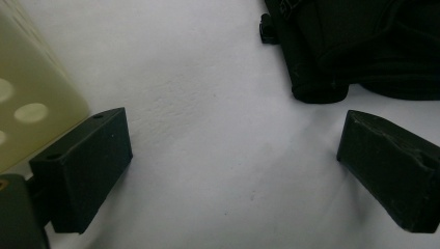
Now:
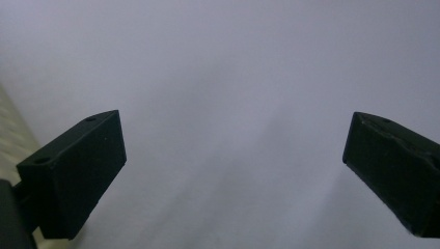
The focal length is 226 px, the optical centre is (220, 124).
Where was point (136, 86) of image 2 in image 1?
out of view
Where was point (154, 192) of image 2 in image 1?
[179, 84]
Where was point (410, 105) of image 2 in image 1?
out of view
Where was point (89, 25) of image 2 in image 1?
out of view
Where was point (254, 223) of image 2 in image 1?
[310, 131]
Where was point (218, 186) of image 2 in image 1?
[263, 86]
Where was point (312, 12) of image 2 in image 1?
out of view
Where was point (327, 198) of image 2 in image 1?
[400, 114]
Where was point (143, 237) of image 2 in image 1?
[162, 132]
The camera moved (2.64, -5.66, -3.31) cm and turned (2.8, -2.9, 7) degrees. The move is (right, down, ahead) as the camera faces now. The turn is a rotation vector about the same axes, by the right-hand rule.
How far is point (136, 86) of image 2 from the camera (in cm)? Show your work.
Same point in image 1: out of view, so can't triangulate
Depth by eye ≈ 18.6 cm
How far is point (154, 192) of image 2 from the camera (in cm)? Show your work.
Same point in image 1: (179, 84)
Lens distortion: small
Corrected for the turn = (179, 84) rotated by (-2.8, 2.9, -7) degrees = (187, 100)
Disparity in y = 100 - 192 = -92 px
Pixels from centre = 100 - 124 = -24 px
Depth = (focal length * move down - pixels from centre * move ahead) / disparity = (226 * (-5.66) - (-24) * (-3.31)) / (-92) = (-1279.16 - 79.44) / (-92) = -1358.6 / (-92) = 14.8 cm
